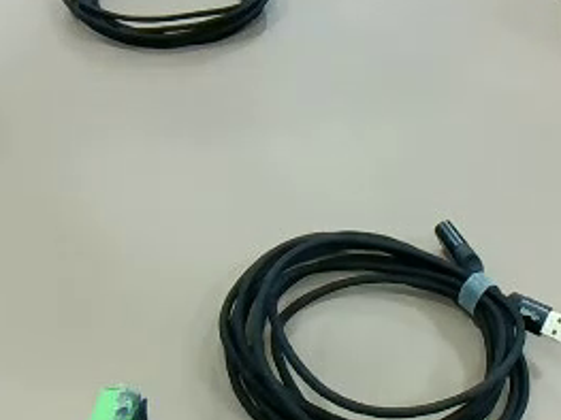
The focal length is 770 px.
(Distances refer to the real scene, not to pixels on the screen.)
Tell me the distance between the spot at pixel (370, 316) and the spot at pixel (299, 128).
0.145m
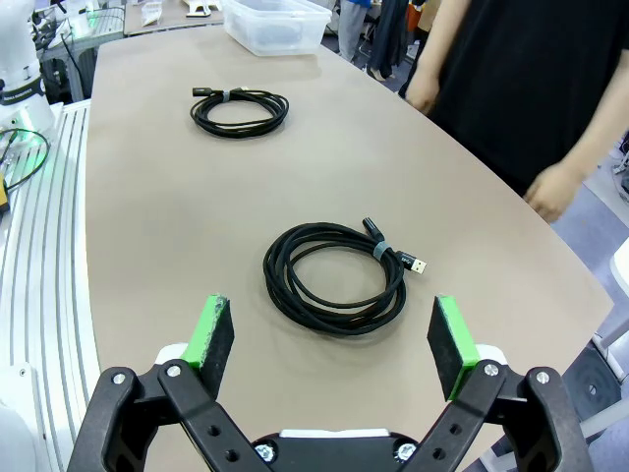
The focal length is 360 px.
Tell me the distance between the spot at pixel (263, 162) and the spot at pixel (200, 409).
0.416m
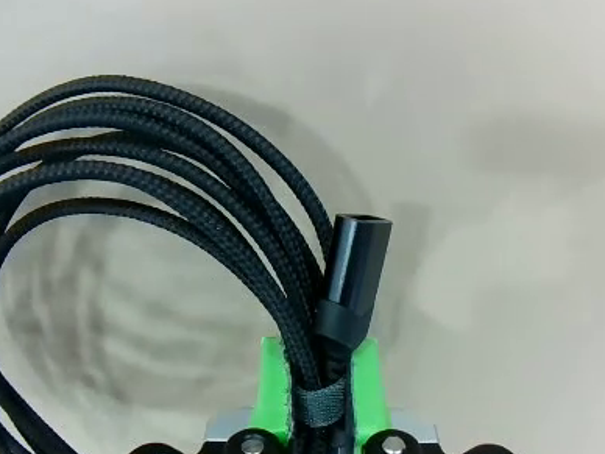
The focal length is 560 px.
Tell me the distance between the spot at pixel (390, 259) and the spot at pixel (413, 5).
0.077m
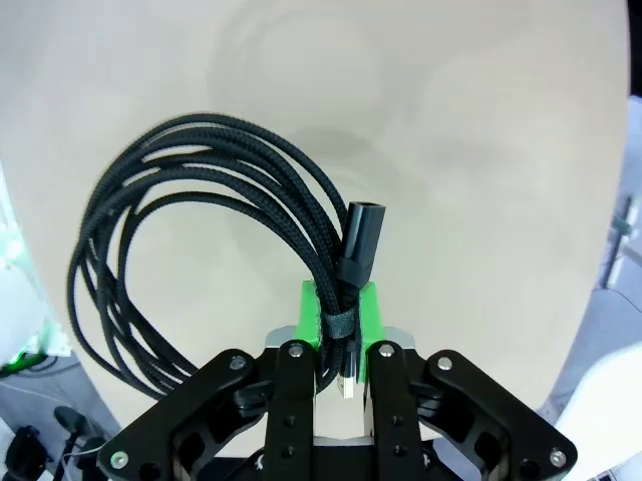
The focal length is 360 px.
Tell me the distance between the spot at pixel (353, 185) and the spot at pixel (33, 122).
0.278m
